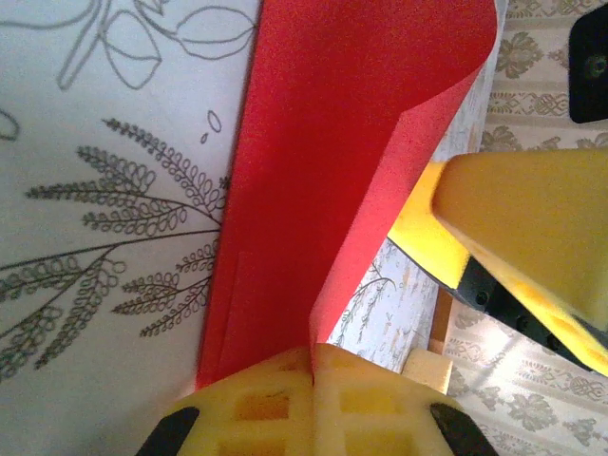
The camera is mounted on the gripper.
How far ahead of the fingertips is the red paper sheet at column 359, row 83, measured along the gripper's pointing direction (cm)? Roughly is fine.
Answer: 1 centimetre
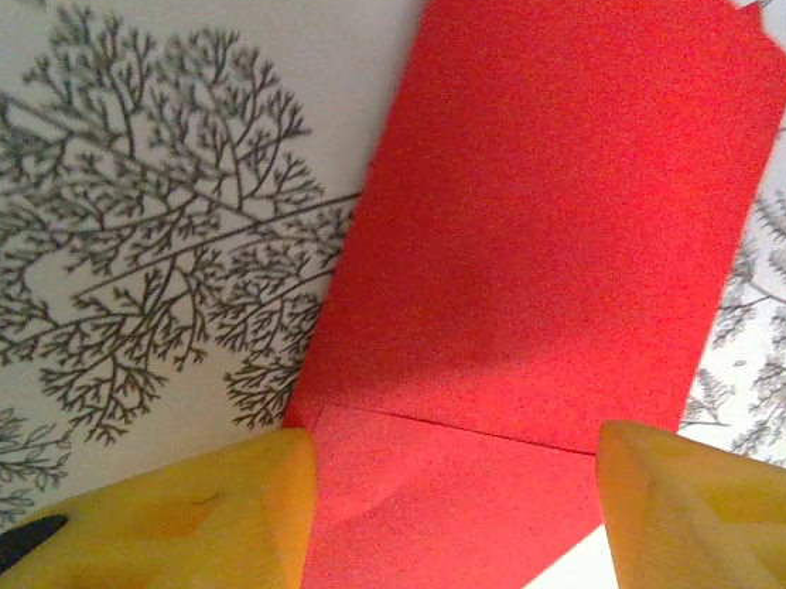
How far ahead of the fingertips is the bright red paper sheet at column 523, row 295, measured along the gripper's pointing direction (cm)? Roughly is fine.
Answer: 3 centimetres
